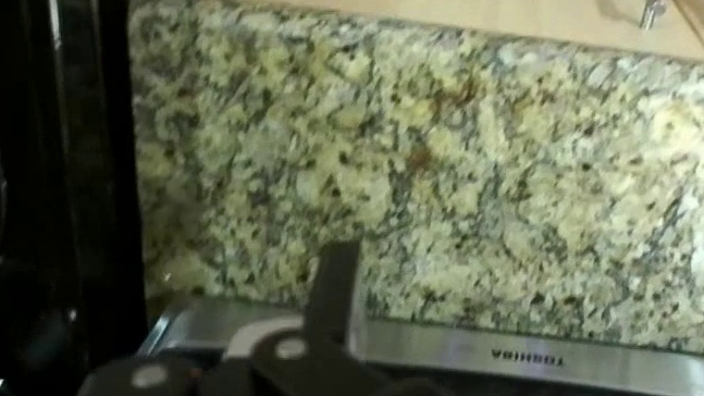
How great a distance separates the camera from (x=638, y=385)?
49.4 cm

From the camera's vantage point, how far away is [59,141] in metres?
0.517

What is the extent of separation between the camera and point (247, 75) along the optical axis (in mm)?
529

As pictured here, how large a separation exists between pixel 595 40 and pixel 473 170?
0.139 meters

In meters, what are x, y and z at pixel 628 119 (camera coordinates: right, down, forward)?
(0.173, -0.049, 0.485)

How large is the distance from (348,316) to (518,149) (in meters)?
0.402

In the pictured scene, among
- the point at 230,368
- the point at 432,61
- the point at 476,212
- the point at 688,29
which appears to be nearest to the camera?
the point at 230,368

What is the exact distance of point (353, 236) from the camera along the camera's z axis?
0.570 meters

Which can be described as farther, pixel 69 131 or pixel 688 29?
pixel 688 29

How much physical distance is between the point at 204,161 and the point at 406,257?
6.14 inches

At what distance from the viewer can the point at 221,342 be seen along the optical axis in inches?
22.44

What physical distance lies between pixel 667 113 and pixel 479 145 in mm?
120

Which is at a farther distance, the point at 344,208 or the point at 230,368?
the point at 344,208

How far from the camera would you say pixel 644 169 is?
0.498 metres

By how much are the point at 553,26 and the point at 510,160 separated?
0.451 ft

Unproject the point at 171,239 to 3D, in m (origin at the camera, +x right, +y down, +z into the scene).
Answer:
(-0.131, 0.031, 0.603)

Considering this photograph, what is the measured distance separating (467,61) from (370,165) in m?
0.100

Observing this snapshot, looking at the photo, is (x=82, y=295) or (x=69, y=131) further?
(x=82, y=295)

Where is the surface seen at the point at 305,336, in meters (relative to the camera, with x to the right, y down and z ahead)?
(-0.007, 0.021, 0.121)

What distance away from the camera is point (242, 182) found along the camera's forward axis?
56.8 centimetres

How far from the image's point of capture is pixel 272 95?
53.2cm

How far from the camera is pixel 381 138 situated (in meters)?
0.530

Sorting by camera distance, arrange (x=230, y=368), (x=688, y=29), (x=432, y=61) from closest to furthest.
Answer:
(x=230, y=368), (x=432, y=61), (x=688, y=29)
